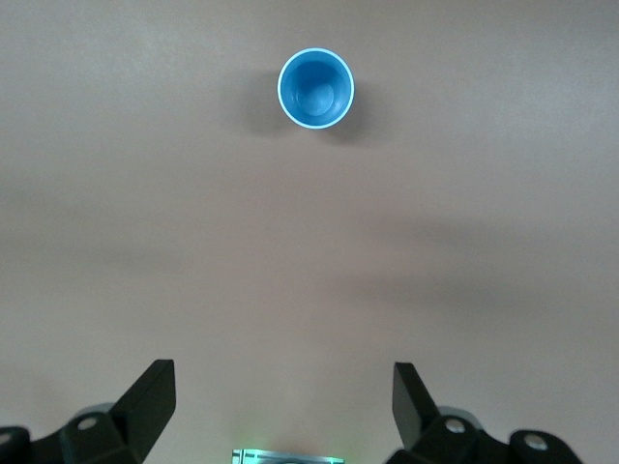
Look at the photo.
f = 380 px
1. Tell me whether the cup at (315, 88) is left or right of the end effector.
Right
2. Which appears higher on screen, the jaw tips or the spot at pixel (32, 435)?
The jaw tips
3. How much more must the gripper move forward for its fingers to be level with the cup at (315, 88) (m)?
Approx. 0.338m
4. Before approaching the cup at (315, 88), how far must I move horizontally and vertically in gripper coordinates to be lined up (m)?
Right by 0.019m; up by 0.207m
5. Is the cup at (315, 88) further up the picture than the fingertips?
Yes
